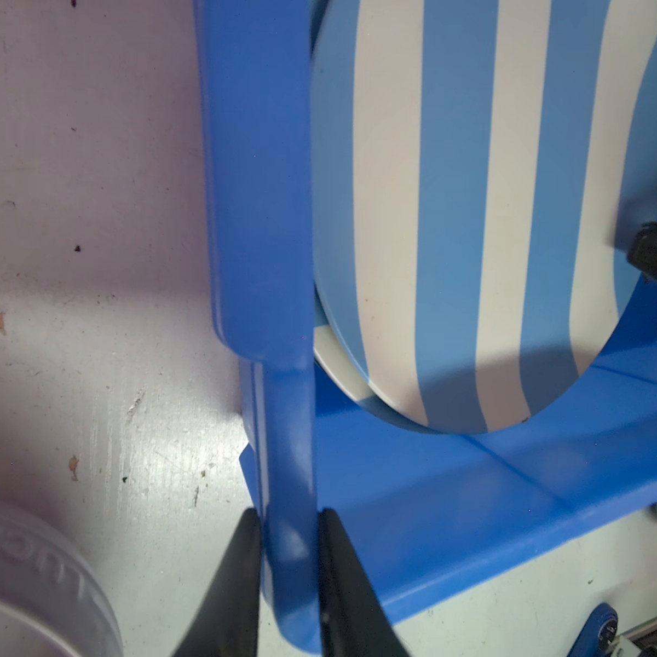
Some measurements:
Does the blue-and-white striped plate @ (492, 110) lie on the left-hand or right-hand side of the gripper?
From what I can see, right.
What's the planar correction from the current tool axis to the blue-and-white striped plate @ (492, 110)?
It's 8.0 centimeters right and 9.2 centimeters up.
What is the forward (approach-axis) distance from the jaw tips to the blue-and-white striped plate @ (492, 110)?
9.8 centimeters forward.
